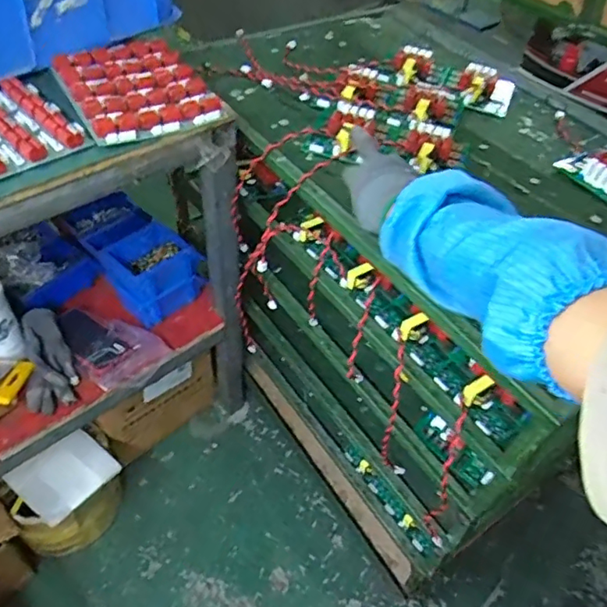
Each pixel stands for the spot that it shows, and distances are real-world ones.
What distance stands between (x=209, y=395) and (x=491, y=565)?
0.665m

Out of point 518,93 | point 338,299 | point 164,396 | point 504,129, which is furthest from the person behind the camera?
point 164,396

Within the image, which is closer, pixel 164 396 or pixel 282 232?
pixel 282 232

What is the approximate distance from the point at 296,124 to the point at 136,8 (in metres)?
0.283

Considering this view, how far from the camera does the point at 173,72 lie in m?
0.708

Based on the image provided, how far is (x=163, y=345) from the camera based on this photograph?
3.052 ft

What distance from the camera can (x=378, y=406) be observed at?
76.7 cm

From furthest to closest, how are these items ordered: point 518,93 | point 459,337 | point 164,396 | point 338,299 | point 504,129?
point 164,396, point 518,93, point 504,129, point 338,299, point 459,337

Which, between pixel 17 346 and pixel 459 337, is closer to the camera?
pixel 459 337

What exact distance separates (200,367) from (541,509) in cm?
74.9

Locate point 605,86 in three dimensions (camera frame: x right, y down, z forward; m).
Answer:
(1.098, -0.789, 1.979)

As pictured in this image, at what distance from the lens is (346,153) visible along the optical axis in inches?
28.58

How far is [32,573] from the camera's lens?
992mm

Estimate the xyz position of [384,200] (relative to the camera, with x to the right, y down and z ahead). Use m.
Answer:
(0.084, -0.108, 0.567)

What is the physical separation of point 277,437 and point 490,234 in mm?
927

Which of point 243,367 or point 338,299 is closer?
point 338,299

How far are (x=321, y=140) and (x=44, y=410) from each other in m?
0.583

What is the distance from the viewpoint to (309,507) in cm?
110.6

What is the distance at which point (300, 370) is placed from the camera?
95.6cm

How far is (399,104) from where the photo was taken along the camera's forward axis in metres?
0.875

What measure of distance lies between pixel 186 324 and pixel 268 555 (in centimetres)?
47.2

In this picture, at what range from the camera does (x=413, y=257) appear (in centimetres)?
47.8

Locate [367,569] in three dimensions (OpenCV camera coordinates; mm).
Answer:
(123, 508, 1038)
